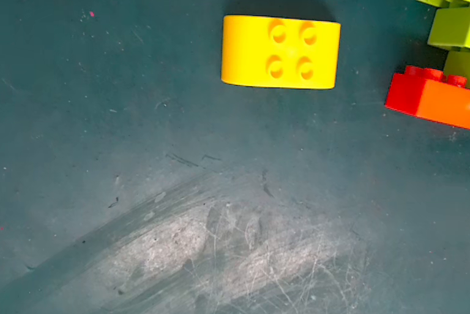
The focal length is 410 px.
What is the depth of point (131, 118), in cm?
21.6
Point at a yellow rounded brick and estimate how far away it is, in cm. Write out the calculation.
Position in the image: (276, 54)
Endpoints: (223, 48), (337, 57)
Size in the image = sqrt((337 - 223)**2 + (57 - 48)**2) = 114 px
Physical size ~ 5.9 cm
Depth = focal length * physical size / size in the image = 410 * 5.9 / 114 = 21.2 cm
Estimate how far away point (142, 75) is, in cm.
21.2
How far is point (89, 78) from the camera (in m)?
0.207
